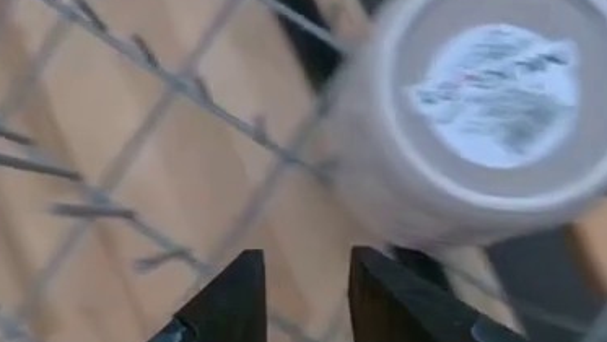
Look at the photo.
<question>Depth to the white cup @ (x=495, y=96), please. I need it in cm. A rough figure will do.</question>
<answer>About 16 cm.</answer>
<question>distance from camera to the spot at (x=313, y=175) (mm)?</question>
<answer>The spot at (x=313, y=175) sits about 299 mm away.</answer>
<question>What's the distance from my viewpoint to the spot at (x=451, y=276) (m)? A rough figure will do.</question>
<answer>Around 0.29 m.</answer>
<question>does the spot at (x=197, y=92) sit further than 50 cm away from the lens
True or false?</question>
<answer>false</answer>
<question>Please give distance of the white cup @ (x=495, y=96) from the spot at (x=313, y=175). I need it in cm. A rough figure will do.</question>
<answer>Around 15 cm.</answer>
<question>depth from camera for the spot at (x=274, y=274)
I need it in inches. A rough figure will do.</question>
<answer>About 12 in from the camera.</answer>
